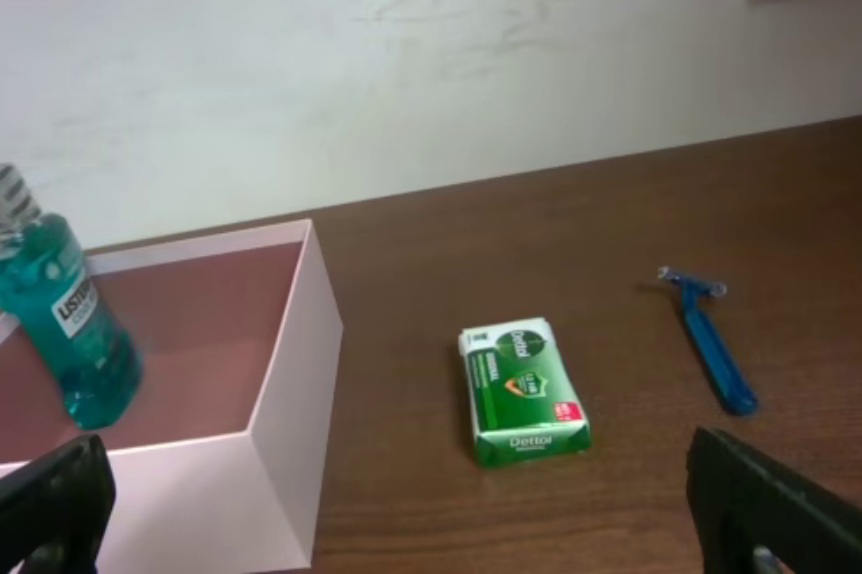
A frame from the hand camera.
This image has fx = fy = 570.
whats the distance to the bottle from the gripper fingers
A. 18 centimeters B. 31 centimeters
Answer:
B
Quick one: is the green Dettol soap bar leftward of the tool tip?
A. Yes B. No
Answer:
B
Align with the blue razor: left or right?
A. left B. right
Answer:
B
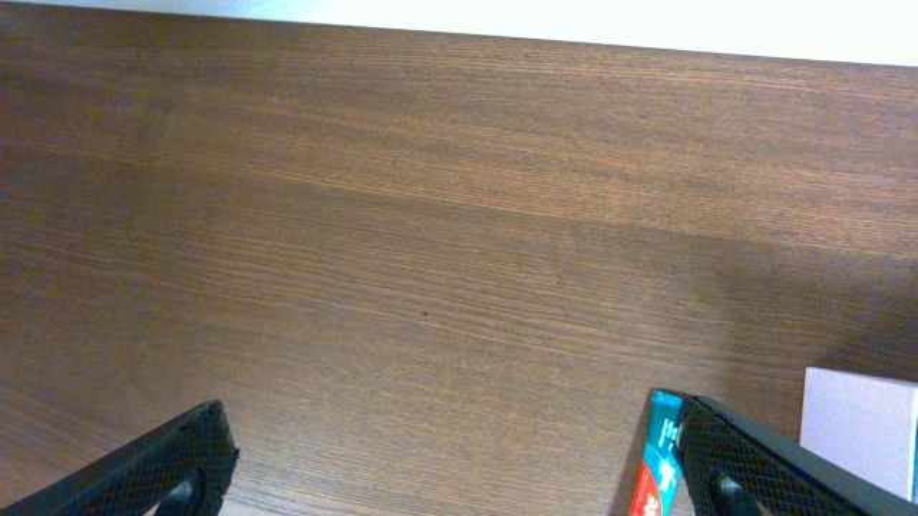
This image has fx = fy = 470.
whats the distance to the toothpaste tube from the gripper fingers
A. 29 centimeters B. 58 centimeters
Answer:
A
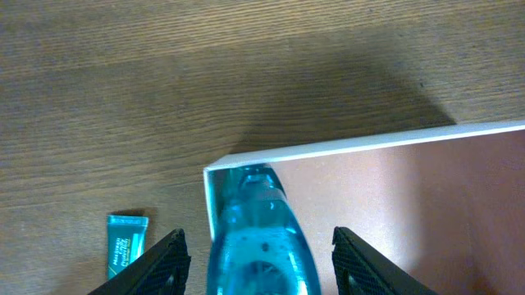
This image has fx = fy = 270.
whats the distance to the bottle from the gripper fingers
In centimetres, please. No need to be exact.
Answer:
2 centimeters.
